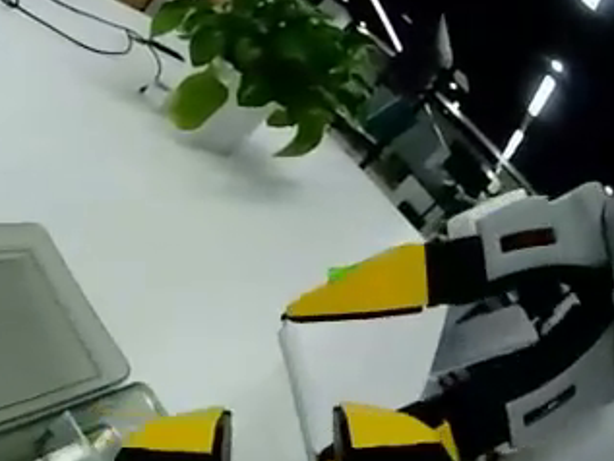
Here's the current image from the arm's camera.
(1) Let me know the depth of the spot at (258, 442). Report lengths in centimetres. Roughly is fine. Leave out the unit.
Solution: 27
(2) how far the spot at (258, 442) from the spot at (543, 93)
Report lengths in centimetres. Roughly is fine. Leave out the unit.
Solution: 501
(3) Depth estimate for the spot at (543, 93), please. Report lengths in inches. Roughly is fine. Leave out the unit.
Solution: 159
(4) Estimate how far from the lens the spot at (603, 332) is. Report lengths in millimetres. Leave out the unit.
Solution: 128
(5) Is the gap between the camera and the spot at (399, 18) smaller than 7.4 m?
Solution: yep
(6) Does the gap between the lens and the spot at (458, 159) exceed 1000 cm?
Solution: nope
